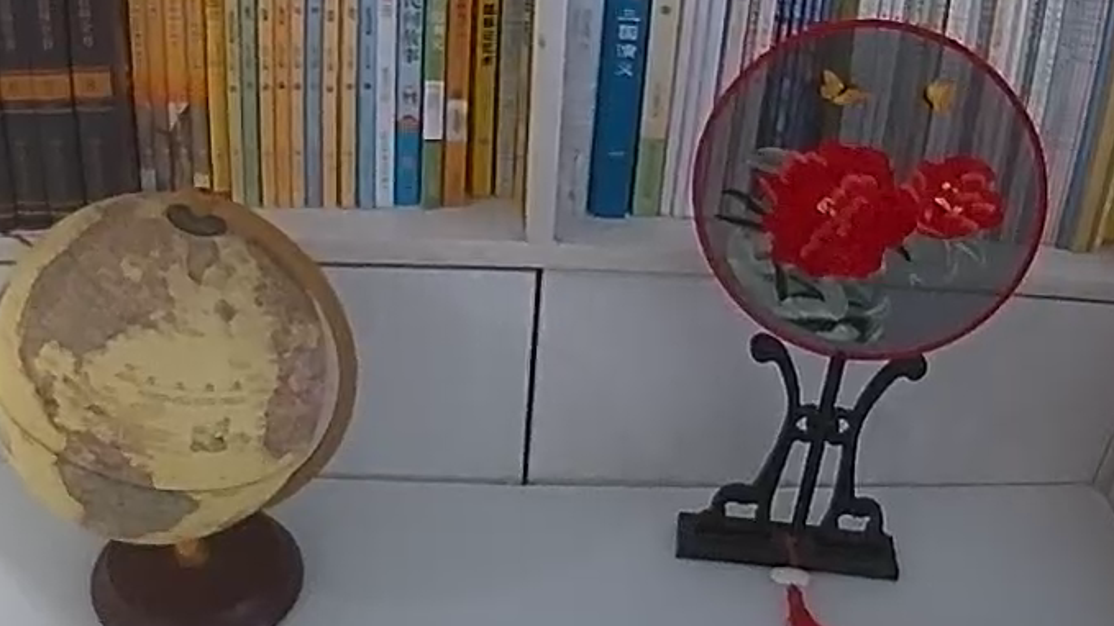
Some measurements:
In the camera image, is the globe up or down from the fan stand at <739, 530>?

Up

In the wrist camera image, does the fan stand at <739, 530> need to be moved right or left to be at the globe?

Left

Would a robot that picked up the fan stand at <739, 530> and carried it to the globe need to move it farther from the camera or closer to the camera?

Closer

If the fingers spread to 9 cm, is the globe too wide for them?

Yes

